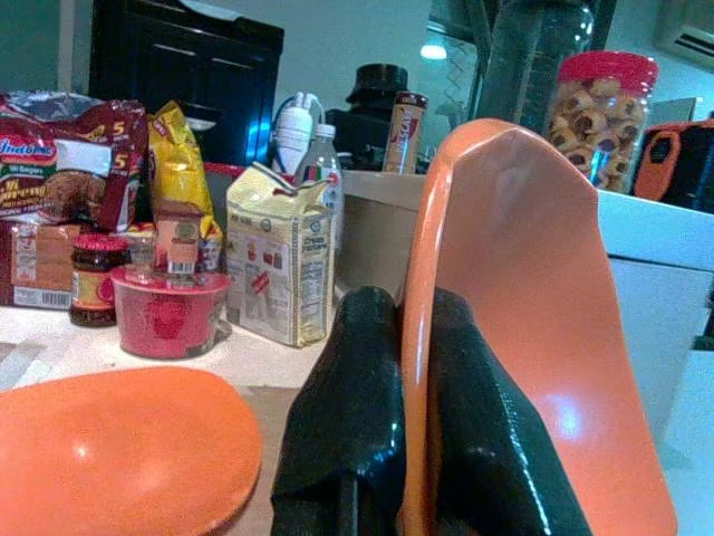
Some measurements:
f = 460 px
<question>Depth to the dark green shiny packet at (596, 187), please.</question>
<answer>The camera can't see the dark green shiny packet from here.</answer>
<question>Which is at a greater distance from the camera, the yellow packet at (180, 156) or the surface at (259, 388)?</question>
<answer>The yellow packet at (180, 156)</answer>
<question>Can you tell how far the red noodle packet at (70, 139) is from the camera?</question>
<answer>521 millimetres</answer>
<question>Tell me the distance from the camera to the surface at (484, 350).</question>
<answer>69 millimetres</answer>
